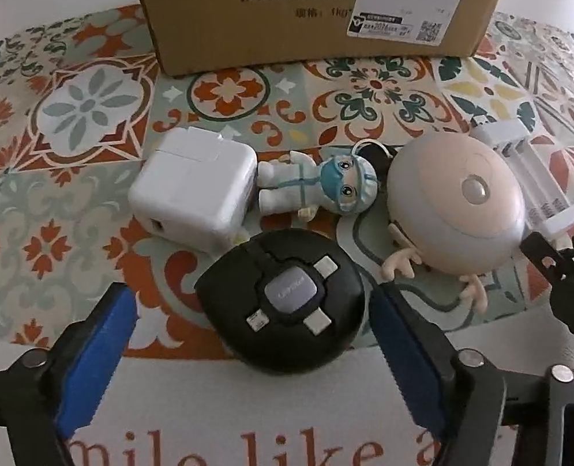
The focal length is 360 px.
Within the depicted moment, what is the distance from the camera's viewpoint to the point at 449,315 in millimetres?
142

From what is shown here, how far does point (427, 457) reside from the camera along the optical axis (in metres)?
0.115

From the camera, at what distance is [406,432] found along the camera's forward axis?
120 mm

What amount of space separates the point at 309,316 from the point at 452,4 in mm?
209

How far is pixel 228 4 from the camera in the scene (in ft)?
0.518

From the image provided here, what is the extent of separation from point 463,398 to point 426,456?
2.97 inches

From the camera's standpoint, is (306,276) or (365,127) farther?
(365,127)

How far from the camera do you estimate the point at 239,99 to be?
0.193 metres

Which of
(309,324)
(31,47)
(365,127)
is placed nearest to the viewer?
(309,324)

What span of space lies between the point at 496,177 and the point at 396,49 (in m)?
0.124

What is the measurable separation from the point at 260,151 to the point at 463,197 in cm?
10.1

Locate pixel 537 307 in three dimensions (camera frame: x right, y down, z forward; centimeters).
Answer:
(12.6, 4.1, 14.3)

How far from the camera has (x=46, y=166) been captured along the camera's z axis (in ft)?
0.550

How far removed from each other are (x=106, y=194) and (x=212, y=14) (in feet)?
0.368

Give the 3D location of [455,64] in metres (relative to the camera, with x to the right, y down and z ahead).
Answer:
(0.130, -0.122, 0.224)

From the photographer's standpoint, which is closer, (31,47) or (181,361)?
(181,361)

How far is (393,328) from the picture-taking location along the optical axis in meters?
0.098

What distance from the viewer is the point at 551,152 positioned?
0.621 ft

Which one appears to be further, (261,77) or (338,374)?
(261,77)

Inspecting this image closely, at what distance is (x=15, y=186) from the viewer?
6.32 inches

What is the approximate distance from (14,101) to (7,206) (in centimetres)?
10.2

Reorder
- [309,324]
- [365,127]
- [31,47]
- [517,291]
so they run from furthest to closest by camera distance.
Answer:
1. [31,47]
2. [365,127]
3. [517,291]
4. [309,324]

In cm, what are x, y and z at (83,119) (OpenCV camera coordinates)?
(-12.5, -6.8, 18.4)
